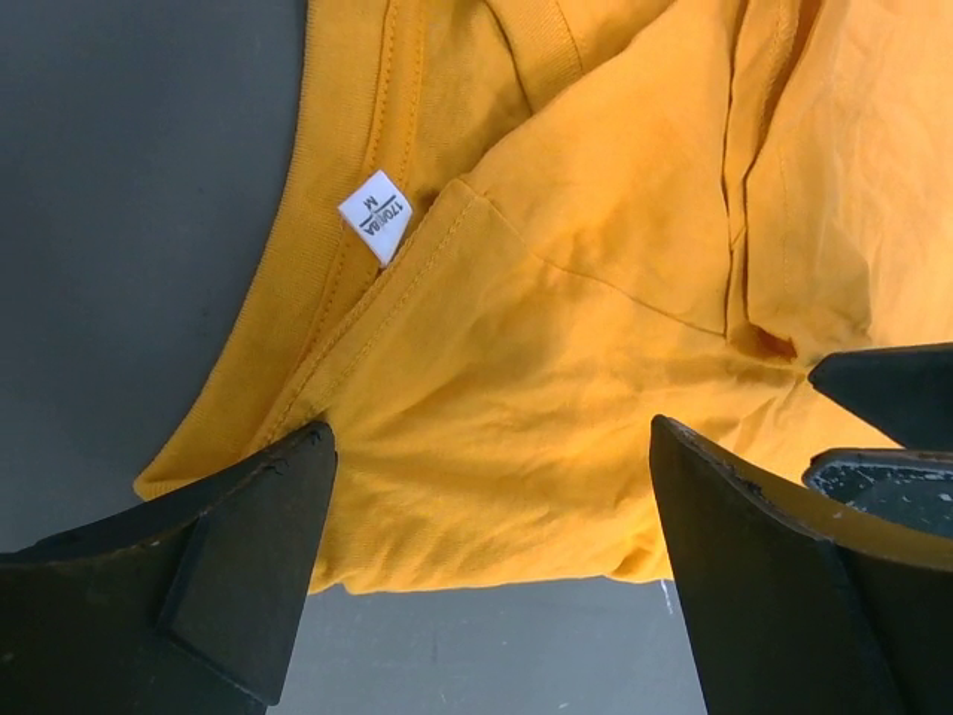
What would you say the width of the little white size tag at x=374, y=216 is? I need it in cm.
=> Somewhere near 1.3 centimeters.
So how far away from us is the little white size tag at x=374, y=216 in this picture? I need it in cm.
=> About 12.6 centimeters from the camera.
